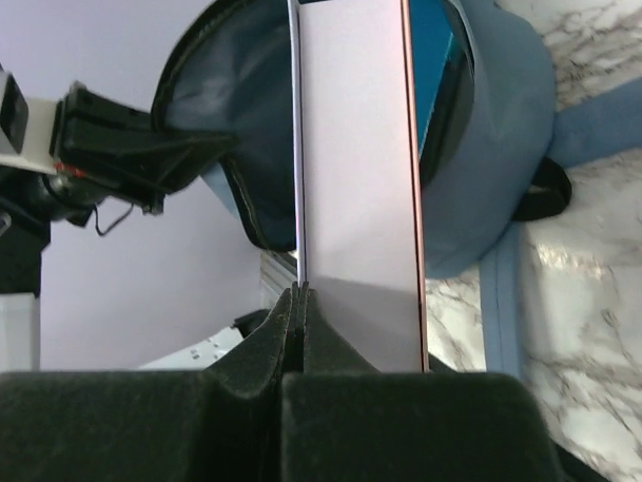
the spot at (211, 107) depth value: 30.7 centimetres
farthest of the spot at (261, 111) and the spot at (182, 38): the spot at (261, 111)
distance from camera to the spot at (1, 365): 40.2 centimetres
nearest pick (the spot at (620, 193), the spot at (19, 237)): the spot at (620, 193)
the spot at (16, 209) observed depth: 34.7 centimetres
